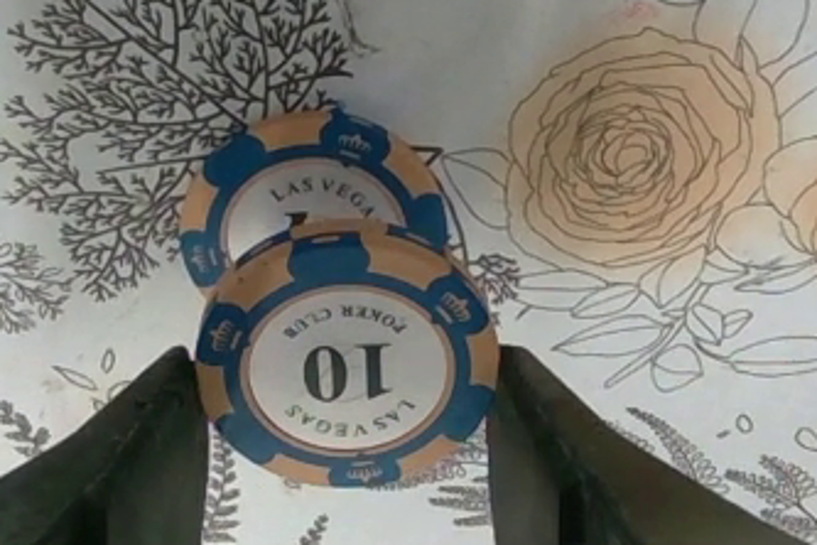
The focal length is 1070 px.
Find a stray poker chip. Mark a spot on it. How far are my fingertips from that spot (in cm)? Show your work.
Where the fingertips would meet: at (347, 371), depth ≈ 14.9 cm
Stray poker chip: at (347, 332), depth ≈ 13.5 cm
Ahead = object depth − fingertip depth = 13.5 − 14.9 = -1.4 cm
Right of the fingertips ≈ 0.0 cm
Down from the fingertips ≈ -0.7 cm
Distance = √(ahead² + right² + down²) = √((-1.4)² + 0.0² + (-0.7)²) = 1.6 cm
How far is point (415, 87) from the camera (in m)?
0.150
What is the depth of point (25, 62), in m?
0.147
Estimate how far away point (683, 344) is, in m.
0.175
